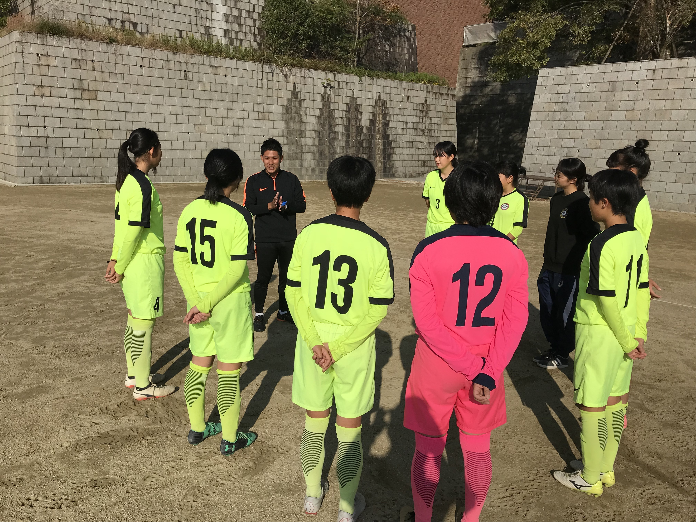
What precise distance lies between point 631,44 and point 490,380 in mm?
20408

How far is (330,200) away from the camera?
13305mm

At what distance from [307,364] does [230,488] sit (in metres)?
0.89

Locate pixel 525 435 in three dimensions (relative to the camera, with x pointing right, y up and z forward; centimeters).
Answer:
(118, -116, 322)

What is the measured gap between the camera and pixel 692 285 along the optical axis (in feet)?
22.3

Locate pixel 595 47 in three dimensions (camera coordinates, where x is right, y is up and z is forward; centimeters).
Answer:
(882, 759, 1727)

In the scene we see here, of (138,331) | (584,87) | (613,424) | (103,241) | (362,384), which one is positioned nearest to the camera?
(362,384)

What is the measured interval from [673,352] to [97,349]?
5.25m

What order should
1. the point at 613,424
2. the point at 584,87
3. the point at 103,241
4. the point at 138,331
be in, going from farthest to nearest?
the point at 584,87 → the point at 103,241 → the point at 138,331 → the point at 613,424

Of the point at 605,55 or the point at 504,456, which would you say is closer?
the point at 504,456

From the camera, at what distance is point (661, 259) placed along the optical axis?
823 centimetres

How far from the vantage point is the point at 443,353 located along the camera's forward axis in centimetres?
204

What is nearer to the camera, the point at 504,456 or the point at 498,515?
the point at 498,515

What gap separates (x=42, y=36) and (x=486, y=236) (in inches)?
595

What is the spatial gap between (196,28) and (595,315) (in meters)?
18.7

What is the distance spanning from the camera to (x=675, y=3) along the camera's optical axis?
14820 millimetres

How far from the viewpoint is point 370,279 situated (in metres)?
2.21

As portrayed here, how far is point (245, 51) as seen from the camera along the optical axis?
54.6 ft

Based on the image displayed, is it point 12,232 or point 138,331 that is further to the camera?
point 12,232

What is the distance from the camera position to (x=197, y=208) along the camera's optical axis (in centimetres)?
274

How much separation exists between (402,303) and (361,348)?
3.54 metres

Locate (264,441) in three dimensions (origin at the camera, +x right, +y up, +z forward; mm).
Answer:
(-529, -1136, 3051)

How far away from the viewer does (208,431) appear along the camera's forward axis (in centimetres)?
304
